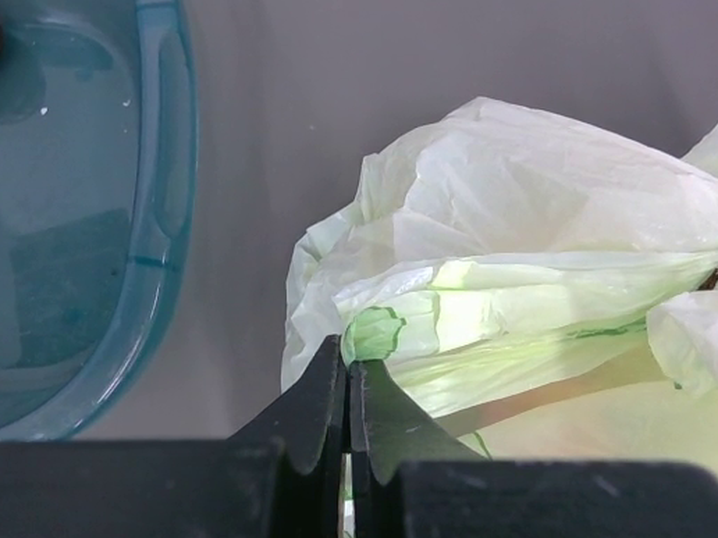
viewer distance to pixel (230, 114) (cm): 29.1
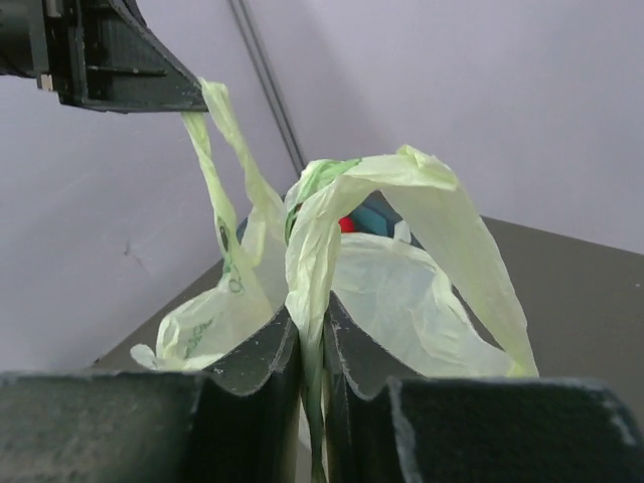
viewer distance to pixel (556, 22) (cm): 48.3
